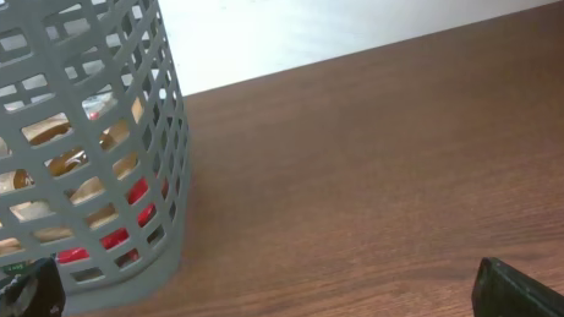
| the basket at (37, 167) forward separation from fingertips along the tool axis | 12 cm |
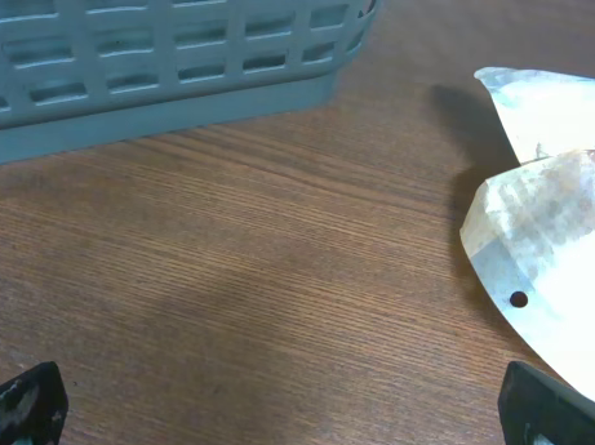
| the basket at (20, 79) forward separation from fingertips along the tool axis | 14 cm |
